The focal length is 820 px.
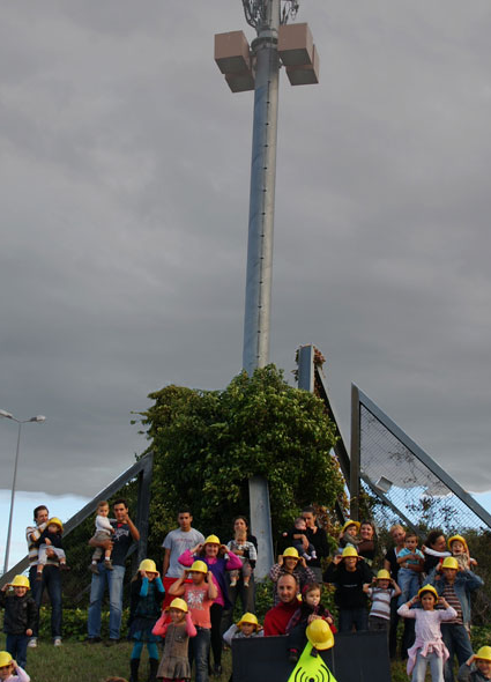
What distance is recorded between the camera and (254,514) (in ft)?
55.2

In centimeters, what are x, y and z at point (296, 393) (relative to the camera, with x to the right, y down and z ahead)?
(112, 116, 1814)

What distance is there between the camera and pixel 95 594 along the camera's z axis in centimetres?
1293

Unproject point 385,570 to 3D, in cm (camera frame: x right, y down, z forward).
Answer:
(188, 308, 1099)

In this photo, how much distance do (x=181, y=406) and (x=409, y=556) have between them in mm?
13881

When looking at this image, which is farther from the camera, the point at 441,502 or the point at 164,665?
the point at 441,502

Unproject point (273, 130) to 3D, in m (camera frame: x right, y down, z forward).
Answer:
(0.91, -6.90, 26.98)

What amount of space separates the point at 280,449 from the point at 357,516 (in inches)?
117

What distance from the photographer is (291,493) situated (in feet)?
56.1

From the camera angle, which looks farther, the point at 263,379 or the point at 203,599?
the point at 263,379

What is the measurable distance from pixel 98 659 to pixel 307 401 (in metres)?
7.94

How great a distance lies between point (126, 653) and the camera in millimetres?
12302

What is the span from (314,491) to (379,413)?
7.90ft

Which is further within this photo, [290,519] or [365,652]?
[290,519]

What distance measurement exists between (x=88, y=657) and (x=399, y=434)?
28.7 feet

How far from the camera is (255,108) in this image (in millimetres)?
27567

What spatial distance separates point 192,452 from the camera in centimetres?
1760

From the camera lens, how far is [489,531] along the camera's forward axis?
52.6 ft

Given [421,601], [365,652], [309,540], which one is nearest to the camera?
[365,652]

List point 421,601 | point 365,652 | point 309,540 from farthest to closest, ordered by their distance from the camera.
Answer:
point 309,540 > point 421,601 > point 365,652

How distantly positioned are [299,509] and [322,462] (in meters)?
1.13

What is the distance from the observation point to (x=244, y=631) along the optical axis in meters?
9.23

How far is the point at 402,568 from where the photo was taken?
36.8ft
